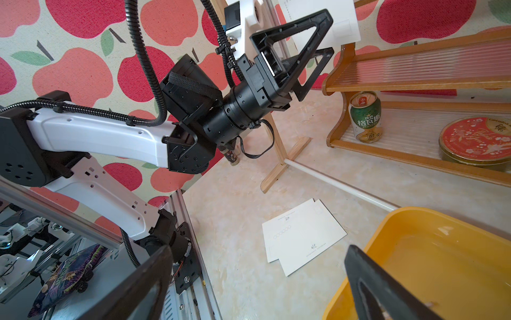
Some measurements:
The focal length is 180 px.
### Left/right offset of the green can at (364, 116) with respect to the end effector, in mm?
right 242 mm

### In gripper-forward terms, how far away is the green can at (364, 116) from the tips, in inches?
~13.3 in

